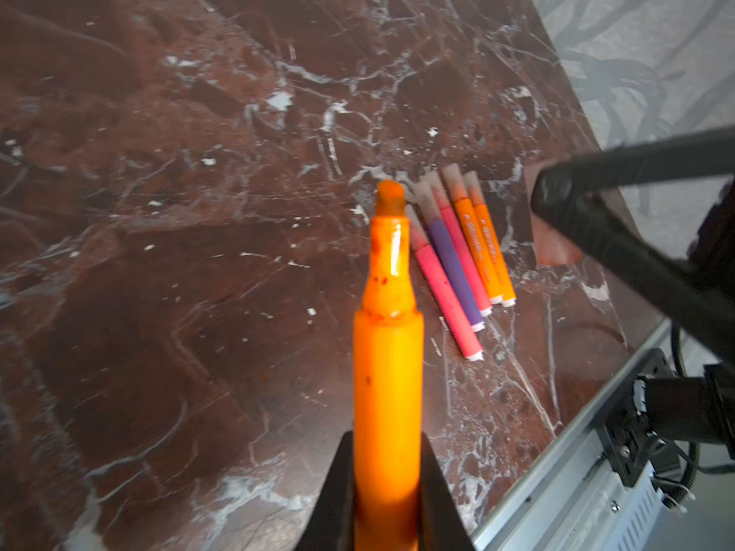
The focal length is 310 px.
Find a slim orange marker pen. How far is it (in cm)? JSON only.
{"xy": [473, 186], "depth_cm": 31.7}
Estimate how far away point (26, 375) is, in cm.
13.8
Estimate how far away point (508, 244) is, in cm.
33.9
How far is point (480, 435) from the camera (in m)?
0.251
